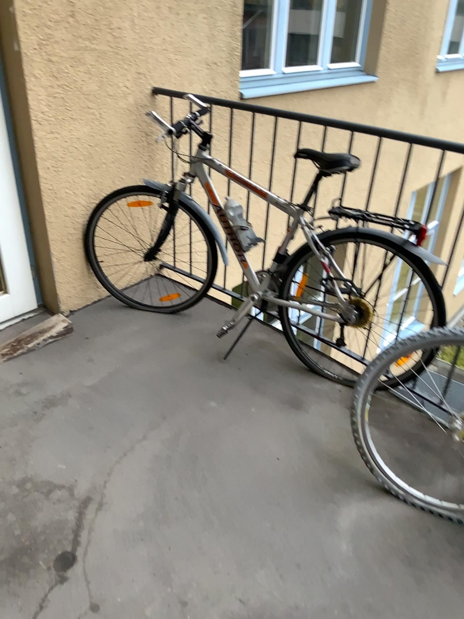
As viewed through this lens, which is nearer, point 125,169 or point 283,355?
point 283,355

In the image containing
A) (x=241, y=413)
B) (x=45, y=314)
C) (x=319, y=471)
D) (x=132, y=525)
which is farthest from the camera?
(x=45, y=314)

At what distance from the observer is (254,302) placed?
2.33 metres

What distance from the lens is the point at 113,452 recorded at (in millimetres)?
1821

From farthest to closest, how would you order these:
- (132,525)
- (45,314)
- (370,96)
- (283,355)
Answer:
(370,96)
(45,314)
(283,355)
(132,525)

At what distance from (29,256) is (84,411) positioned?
0.97 metres

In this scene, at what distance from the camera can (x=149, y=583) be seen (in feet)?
4.63

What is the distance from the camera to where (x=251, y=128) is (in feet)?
7.50

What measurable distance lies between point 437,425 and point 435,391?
0.13m

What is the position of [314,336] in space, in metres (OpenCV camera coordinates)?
(0.38, 0.15, 2.32)

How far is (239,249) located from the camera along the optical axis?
7.64 feet

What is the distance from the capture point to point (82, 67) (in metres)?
2.28

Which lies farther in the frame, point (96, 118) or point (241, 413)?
point (96, 118)

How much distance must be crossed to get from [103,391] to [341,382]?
1011 mm

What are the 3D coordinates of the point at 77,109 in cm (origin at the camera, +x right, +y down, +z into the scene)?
(-70, -88, 233)

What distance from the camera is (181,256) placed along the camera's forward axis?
3.17m

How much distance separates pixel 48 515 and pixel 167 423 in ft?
1.74

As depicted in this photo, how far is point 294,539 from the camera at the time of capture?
1.54 metres

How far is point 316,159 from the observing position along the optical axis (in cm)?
203

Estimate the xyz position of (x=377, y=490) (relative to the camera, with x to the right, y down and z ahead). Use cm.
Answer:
(49, 63, 172)

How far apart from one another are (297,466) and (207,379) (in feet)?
1.91

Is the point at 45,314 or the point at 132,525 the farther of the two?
the point at 45,314

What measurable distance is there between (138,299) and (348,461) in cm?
143
